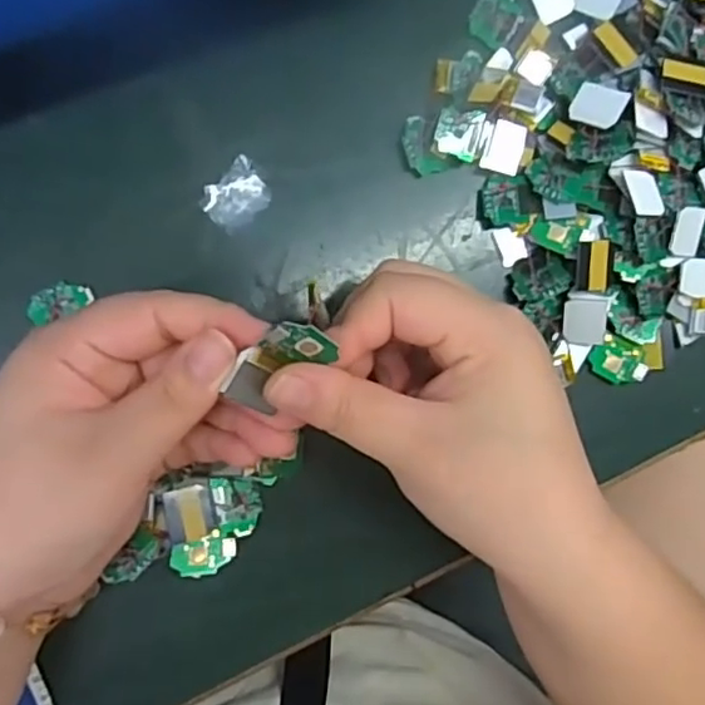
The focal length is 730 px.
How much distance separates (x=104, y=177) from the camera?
301 mm

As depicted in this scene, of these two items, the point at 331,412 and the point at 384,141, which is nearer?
the point at 331,412

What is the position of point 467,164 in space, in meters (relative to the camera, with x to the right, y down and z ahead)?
(0.051, -0.083, 0.322)

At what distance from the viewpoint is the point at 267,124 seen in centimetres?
31.0

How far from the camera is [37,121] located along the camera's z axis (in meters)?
0.296

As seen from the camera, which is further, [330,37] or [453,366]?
[330,37]

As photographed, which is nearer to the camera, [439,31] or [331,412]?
[331,412]

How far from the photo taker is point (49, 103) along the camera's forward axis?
0.296m

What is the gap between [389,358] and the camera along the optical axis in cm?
27.2

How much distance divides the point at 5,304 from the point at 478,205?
0.202 metres

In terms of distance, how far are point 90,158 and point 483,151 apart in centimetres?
16.5

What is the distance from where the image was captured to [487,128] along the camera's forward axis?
12.42 inches

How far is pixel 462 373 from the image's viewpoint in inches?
9.26

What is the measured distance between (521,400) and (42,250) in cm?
20.0

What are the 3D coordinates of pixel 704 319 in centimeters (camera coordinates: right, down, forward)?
(16.1, -1.5, 33.1)

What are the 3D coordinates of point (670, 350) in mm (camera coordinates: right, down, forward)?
(147, -1, 337)

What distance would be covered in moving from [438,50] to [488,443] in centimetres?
18.5

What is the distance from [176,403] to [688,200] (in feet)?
0.777

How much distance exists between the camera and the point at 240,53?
0.305 m

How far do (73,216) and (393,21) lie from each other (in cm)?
16.0

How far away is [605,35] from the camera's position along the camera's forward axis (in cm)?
31.6
